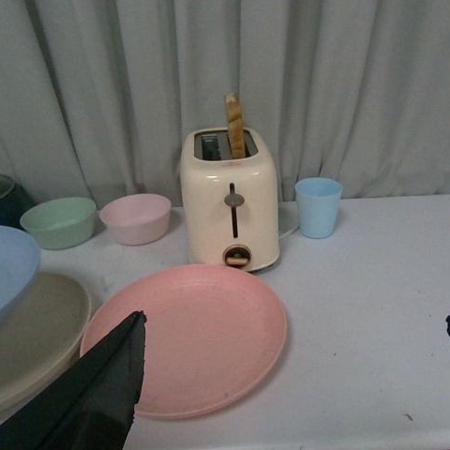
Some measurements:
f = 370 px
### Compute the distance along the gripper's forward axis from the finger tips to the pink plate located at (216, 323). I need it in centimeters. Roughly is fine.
27

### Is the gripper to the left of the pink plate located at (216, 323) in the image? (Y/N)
N

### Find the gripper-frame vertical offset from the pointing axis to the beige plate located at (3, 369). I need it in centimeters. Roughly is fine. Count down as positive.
27

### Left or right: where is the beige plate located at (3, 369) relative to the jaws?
left

